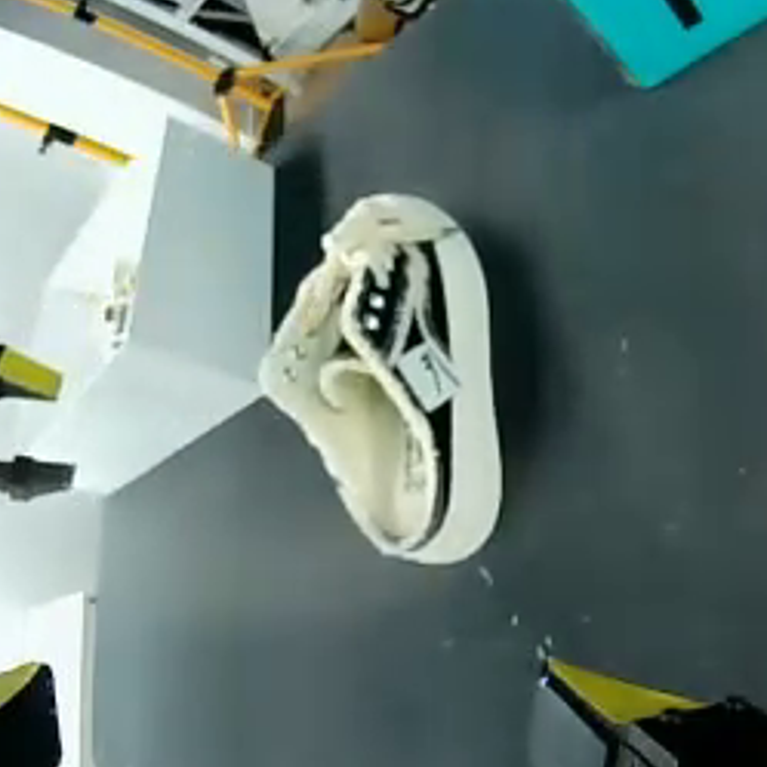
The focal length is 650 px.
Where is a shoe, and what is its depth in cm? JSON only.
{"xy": [395, 380], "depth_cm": 33.7}
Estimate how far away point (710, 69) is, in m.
0.279
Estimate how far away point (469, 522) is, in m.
0.340
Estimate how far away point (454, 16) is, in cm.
49.1
